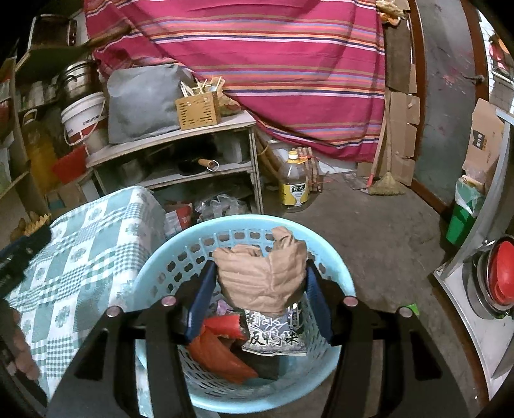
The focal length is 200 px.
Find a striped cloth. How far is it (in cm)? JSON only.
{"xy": [304, 64], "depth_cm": 84.7}
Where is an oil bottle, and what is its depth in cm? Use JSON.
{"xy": [291, 173], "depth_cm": 102.6}
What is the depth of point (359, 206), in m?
1.11
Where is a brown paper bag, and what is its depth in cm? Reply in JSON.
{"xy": [254, 282], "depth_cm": 10.2}
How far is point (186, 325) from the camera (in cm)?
6.4
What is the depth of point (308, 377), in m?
0.12
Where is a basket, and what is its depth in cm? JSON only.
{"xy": [197, 111], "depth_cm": 65.4}
